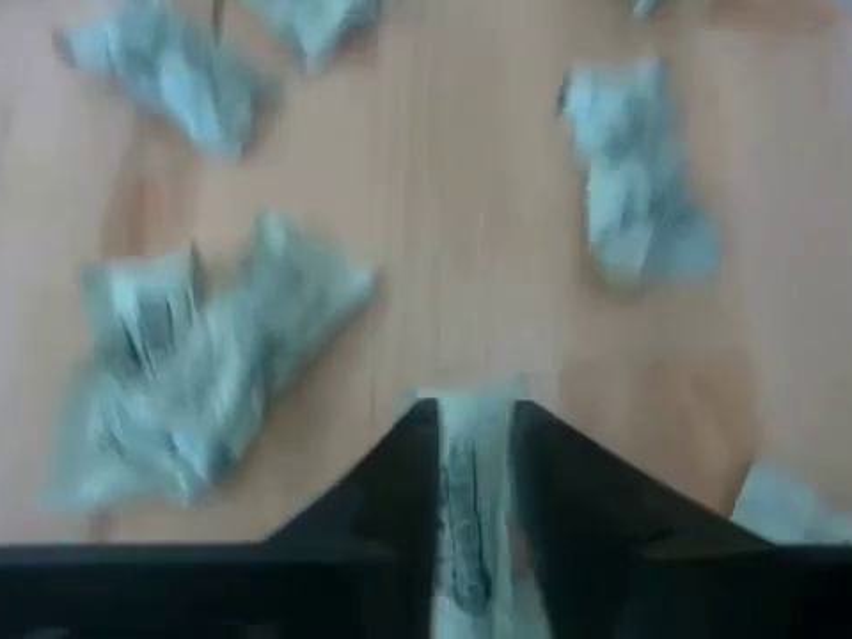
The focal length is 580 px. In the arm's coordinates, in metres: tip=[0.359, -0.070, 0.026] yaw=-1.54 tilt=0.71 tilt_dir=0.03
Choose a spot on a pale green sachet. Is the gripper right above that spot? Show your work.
Pale green sachet: at (169, 396)
Where the gripper would land: (473, 438)
Gap right in the picture ≈ -0.062 m
Gap up in the picture ≈ 0.008 m
Picture right, in the arm's axes = (cos(yaw), sin(yaw)) = (cos(-1.54), sin(-1.54)) = (0.031, -1.000)
Picture up, in the arm's axes = (-sin(yaw), cos(yaw)) = (1.000, 0.031)
Move = gap right × picture right + gap up × picture up = -0.062 × (0.031, -1.000) + 0.008 × (1.000, 0.031) = (0.006, 0.062) m
Goal = tip + move = (0.359, -0.070) + (0.006, 0.062) = (0.365, -0.008) m
Length of the move = √(0.006² + 0.062²) = 0.062 m
Lined up (within 0.02 m)? 0.062 ≥ 0.02, so no
